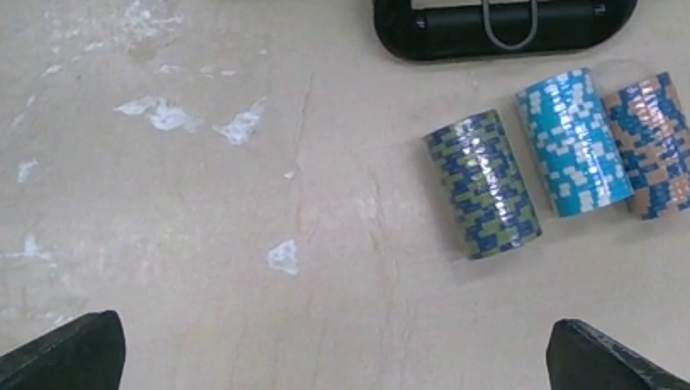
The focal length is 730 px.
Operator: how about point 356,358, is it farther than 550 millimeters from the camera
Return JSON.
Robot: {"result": false}
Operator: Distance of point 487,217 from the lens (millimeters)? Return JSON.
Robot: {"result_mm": 346}
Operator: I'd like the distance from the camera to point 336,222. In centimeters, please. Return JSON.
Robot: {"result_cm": 37.7}
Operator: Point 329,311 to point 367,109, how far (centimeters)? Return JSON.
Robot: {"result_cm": 10.6}
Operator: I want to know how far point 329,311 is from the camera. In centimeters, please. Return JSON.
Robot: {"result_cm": 37.5}
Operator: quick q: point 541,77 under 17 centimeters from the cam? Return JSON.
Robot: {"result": false}
